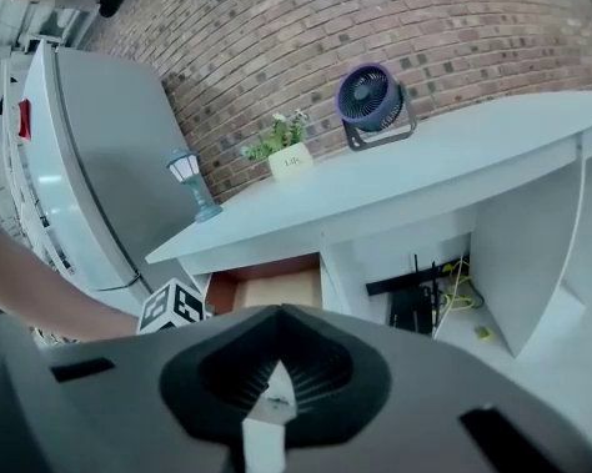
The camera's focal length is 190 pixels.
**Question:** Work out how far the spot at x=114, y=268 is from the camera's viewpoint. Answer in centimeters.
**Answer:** Roughly 36.2 cm

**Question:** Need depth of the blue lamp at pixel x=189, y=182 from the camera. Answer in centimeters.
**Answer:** Roughly 39.2 cm

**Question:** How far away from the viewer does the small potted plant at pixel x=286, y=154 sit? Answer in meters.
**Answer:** Roughly 0.465 m

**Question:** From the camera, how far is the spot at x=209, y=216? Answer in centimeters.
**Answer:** Roughly 41.5 cm

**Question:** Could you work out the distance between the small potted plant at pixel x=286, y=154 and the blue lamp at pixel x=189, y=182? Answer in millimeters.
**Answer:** Roughly 259 mm

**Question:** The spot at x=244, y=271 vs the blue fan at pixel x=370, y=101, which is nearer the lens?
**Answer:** The blue fan at pixel x=370, y=101

